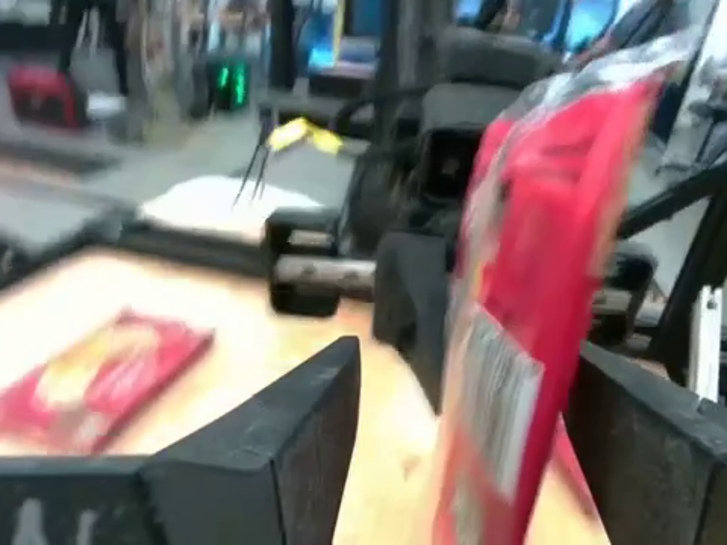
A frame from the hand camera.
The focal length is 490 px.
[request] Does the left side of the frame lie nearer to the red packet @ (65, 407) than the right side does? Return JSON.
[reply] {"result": "yes"}
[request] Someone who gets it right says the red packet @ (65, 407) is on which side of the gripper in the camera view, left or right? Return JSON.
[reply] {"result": "left"}
